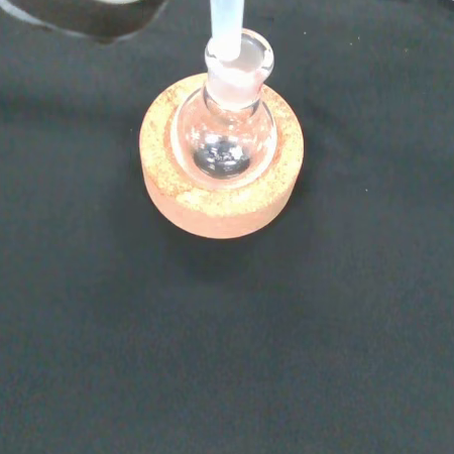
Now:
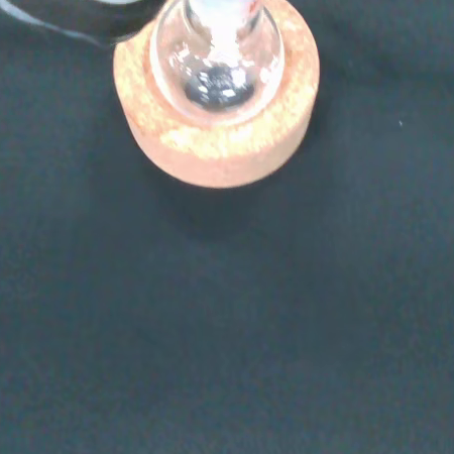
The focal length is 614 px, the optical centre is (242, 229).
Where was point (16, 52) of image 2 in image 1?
[53, 124]
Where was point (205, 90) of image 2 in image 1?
[212, 161]
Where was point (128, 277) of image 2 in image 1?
[144, 311]
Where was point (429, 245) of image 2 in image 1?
[389, 289]
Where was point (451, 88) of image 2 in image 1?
[406, 163]
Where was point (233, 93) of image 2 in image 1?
[235, 163]
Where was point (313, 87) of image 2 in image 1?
[298, 162]
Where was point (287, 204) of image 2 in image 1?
[275, 253]
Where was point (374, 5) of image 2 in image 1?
[345, 96]
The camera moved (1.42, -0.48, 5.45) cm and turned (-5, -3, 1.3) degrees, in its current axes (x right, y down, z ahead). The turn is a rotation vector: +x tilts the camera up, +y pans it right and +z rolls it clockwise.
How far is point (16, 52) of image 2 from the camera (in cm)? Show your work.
In image 1: (53, 124)
Lens distortion: small
With the camera's turn undone = (53, 124) rotated by (5, 3, -1.3) degrees = (82, 74)
Parallax in x = 82 - 16 = 66 px
Pixels from centre = 82 - 242 = -160 px
Depth = (focal length * move right - pixels from centre * move ahead) / parallax = (614 * 1.42 - (-160) * 5.45) / 66 = (871.88 - (-872)) / 66 = 1743.88 / 66 = 26.4 cm
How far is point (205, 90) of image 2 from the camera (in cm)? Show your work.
In image 1: (212, 161)
Lens distortion: small
With the camera's turn undone = (212, 161) rotated by (5, 3, -1.3) degrees = (242, 107)
Parallax in x = 242 - 205 = 37 px
Pixels from centre = 242 - 242 = 0 px
Depth = (focal length * move right - pixels from centre * move ahead) / parallax = (614 * 1.42 - 0 * 5.45) / 37 = (871.88 - 0) / 37 = 871.88 / 37 = 23.6 cm
